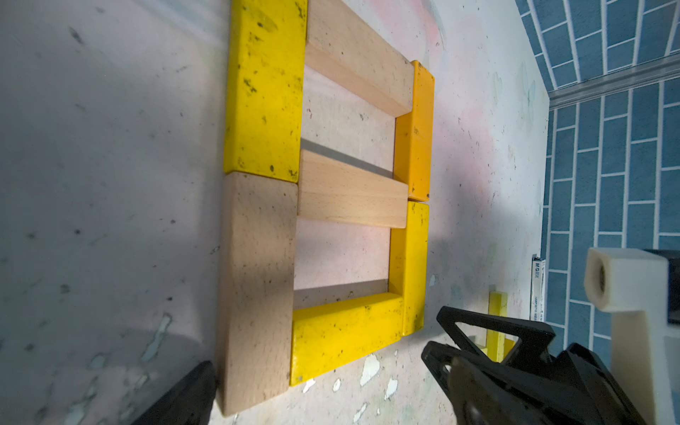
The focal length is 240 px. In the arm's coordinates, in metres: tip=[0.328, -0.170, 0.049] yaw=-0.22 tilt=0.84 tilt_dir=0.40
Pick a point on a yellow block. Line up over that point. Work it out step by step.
Yellow block: pixel (267, 31)
Where the gripper would land: (300, 341)
Error right in the picture ≈ -0.015 m
Error up in the picture ≈ 0.125 m
Picture right, in the arm's axes = (cos(yaw), sin(yaw)) = (cos(-0.22), sin(-0.22)) = (0.976, -0.218)
Picture up, in the arm's axes = (-sin(yaw), cos(yaw)) = (0.218, 0.976)
Move = error right × picture right + error up × picture up = -0.015 × (0.976, -0.218) + 0.125 × (0.218, 0.976) = (0.013, 0.125) m
Target = tip + move = (0.328, -0.170) + (0.013, 0.125) = (0.341, -0.045) m
Distance to move = √(0.013² + 0.125²) = 0.126 m
Lined up already (within 0.02 m)? 0.126 ≥ 0.02, so no
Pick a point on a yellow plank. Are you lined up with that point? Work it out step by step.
Yellow plank: pixel (407, 239)
Where the gripper would land: (300, 341)
Error right in the picture ≈ 0.090 m
Error up in the picture ≈ 0.039 m
Picture right, in the arm's axes = (cos(yaw), sin(yaw)) = (cos(-0.22), sin(-0.22)) = (0.976, -0.218)
Picture up, in the arm's axes = (-sin(yaw), cos(yaw)) = (0.218, 0.976)
Move = error right × picture right + error up × picture up = 0.090 × (0.976, -0.218) + 0.039 × (0.218, 0.976) = (0.096, 0.018) m
Target = tip + move = (0.328, -0.170) + (0.096, 0.018) = (0.424, -0.152) m
Distance to move = √(0.096² + 0.018²) = 0.098 m
Lined up (within 0.02 m)? 0.098 ≥ 0.02, so no
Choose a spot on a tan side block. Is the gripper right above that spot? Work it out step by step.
Tan side block: pixel (258, 199)
Where the gripper would land: (300, 341)
Error right in the picture ≈ -0.020 m
Error up in the picture ≈ 0.061 m
Picture right, in the arm's axes = (cos(yaw), sin(yaw)) = (cos(-0.22), sin(-0.22)) = (0.976, -0.218)
Picture up, in the arm's axes = (-sin(yaw), cos(yaw)) = (0.218, 0.976)
Move = error right × picture right + error up × picture up = -0.020 × (0.976, -0.218) + 0.061 × (0.218, 0.976) = (-0.006, 0.064) m
Target = tip + move = (0.328, -0.170) + (-0.006, 0.064) = (0.322, -0.106) m
Distance to move = √((-0.006)² + 0.064²) = 0.064 m
Lined up (within 0.02 m)? 0.064 ≥ 0.02, so no
